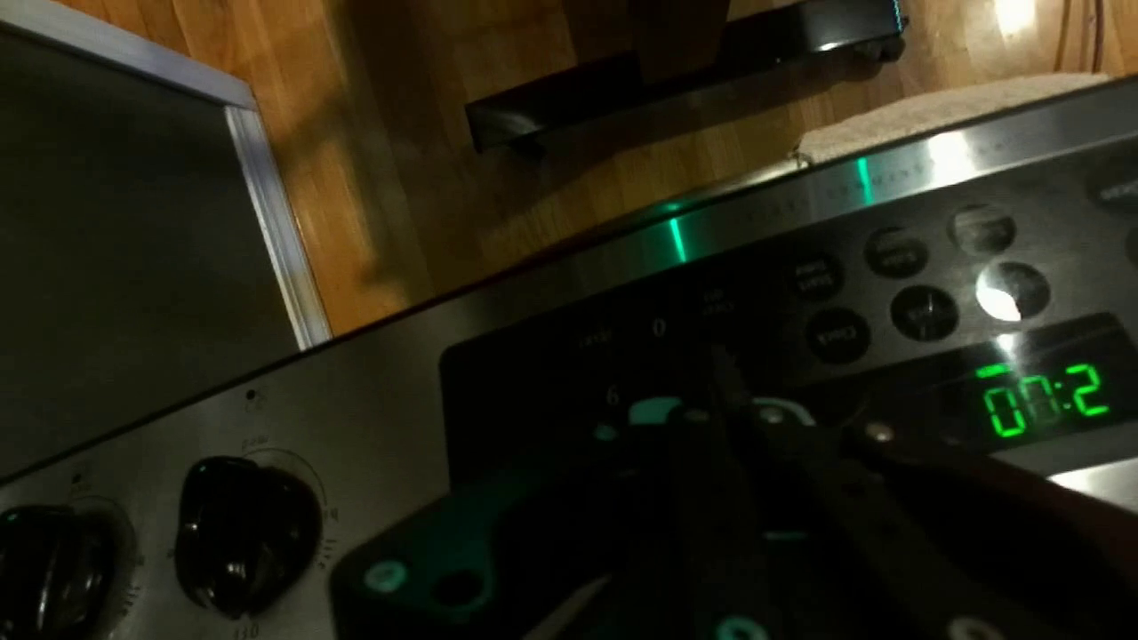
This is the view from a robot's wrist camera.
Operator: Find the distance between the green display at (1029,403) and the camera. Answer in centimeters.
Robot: 17.8 cm.
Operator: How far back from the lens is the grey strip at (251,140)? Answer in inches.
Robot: 42.8 in.
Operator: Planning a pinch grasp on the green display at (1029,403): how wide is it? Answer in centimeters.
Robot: 1.4 cm.
